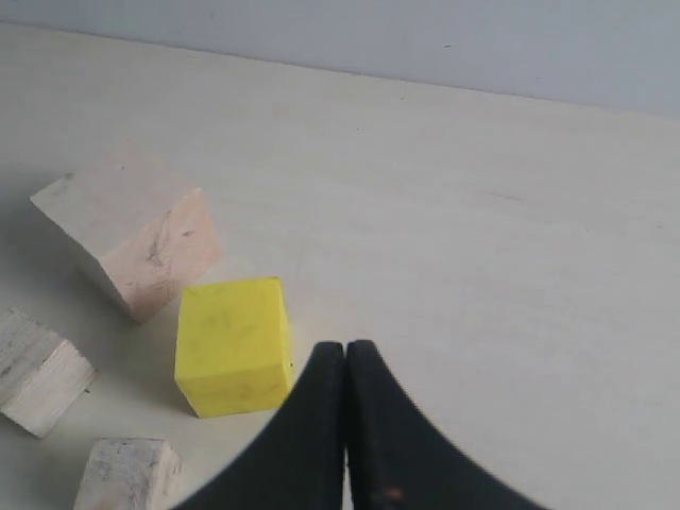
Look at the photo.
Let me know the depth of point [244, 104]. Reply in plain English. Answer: 53.5 cm.
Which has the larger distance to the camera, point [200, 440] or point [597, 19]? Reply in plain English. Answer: The more distant is point [597, 19].
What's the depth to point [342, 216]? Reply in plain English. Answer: I'd estimate 43.4 cm.
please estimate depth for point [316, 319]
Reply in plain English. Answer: Somewhere near 37.4 cm.
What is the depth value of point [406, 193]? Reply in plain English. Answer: That's 44.8 cm.
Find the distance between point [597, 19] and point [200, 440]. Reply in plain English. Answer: Roughly 45.2 cm in a straight line.
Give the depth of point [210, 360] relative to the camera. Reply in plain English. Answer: Roughly 29.1 cm from the viewpoint.
